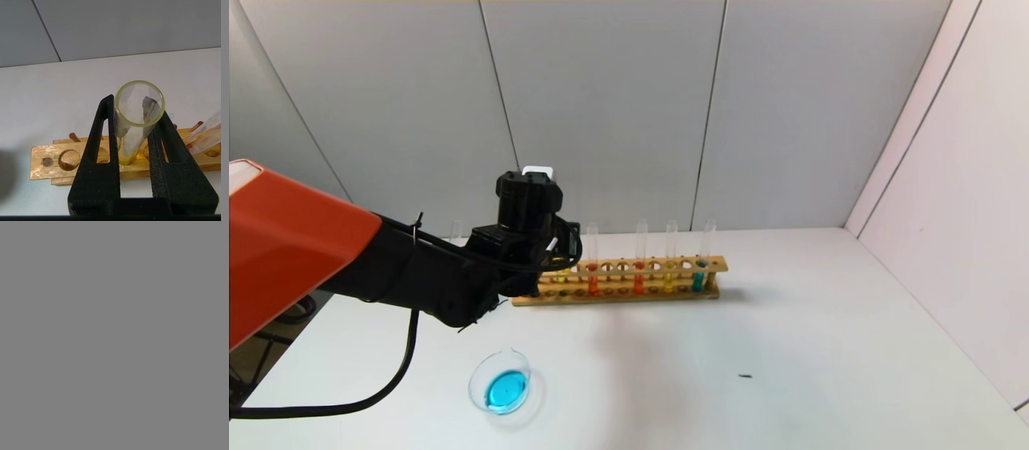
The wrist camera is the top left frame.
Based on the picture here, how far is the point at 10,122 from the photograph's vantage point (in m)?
0.336

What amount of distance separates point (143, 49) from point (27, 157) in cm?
27.1

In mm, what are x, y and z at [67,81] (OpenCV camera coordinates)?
(-79, -54, 363)

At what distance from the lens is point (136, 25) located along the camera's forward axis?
310 millimetres

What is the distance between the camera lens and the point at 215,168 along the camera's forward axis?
0.267m

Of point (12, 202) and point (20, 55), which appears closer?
point (12, 202)

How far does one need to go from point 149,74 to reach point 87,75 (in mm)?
113

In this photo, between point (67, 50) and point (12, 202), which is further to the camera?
point (67, 50)

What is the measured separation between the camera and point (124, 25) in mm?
308

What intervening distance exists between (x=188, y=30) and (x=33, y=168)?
0.311 meters

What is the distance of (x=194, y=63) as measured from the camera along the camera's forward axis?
35.8 cm

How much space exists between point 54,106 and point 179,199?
0.996 feet

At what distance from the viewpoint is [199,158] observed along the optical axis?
0.203m

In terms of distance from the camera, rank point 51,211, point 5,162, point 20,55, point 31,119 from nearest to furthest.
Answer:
1. point 51,211
2. point 5,162
3. point 31,119
4. point 20,55

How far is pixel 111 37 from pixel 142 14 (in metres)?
0.063

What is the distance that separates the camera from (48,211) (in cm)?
27.2

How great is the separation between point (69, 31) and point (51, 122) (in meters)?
0.150

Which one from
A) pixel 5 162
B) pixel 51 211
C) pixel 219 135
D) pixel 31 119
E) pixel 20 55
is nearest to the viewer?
pixel 219 135

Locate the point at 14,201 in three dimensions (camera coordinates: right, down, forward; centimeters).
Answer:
(-13.5, 12.8, 28.1)

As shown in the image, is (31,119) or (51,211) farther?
(31,119)

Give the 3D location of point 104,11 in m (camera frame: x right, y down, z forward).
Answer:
(-0.008, -0.143, 0.281)

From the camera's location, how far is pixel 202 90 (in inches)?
13.13

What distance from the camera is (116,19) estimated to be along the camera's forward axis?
0.976 ft
